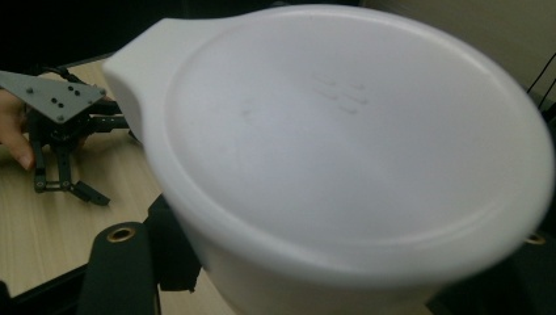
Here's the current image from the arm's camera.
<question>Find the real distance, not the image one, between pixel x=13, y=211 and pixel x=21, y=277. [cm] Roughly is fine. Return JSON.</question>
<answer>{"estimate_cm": 9}</answer>
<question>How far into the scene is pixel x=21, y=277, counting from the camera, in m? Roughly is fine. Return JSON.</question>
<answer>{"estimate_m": 0.28}</answer>
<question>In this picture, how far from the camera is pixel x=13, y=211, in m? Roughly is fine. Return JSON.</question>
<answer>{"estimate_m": 0.32}</answer>
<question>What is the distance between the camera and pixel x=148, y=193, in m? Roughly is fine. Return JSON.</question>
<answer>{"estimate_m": 0.35}</answer>
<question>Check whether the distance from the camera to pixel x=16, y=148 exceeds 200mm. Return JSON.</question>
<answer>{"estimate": true}</answer>
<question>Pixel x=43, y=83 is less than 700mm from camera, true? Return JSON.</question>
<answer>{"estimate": true}</answer>
